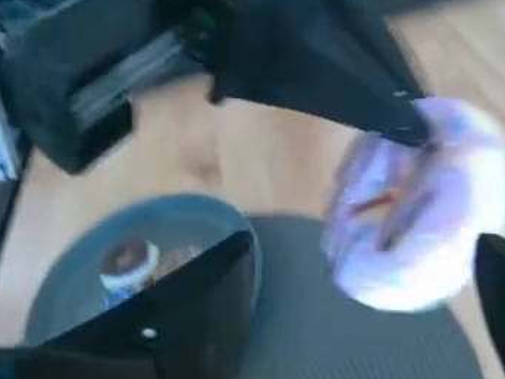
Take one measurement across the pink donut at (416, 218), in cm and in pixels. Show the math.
Actual size ≈ 8.0 cm
Edge pixels: (393, 311), (452, 98)
Size in pixels = √((452 − 393)² + (311 − 98)²) = 221 px
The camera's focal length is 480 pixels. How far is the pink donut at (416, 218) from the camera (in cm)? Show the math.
Distance = focal length × actual size / size in pixels = 480 × 8.0 / 221 = 17.4 cm
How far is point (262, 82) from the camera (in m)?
0.176
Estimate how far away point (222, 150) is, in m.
0.518
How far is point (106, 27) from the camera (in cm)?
12.6
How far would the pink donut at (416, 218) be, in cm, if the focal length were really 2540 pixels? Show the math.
Distance = focal length × actual size / size in pixels = 2540 × 8.0 / 221 = 91.9 cm
